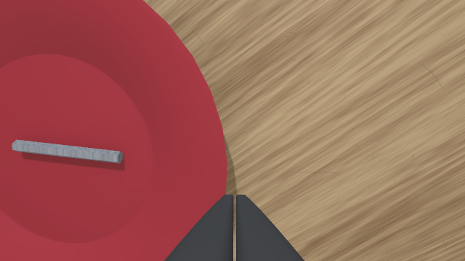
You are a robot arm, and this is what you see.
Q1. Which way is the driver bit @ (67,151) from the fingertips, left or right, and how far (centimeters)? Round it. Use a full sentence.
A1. I need to move sideways to line up with the driver bit @ (67,151), and the move is 8 centimeters left.

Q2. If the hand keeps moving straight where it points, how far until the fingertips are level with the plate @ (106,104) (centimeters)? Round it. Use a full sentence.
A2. The plate @ (106,104) lies ahead of the gripper tips, along the gripper axis, by 5 centimeters.

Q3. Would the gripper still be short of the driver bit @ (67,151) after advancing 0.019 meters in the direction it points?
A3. yes

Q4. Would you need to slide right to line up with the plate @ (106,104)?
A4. no

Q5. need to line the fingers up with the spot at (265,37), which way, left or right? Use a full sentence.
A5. To line up with the spot at (265,37), the gripper must shift right.

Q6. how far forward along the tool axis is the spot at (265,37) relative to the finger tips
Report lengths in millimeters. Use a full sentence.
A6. Projected onto the approach axis, the distance from the fingertips to the spot at (265,37) comes to 60 millimeters.

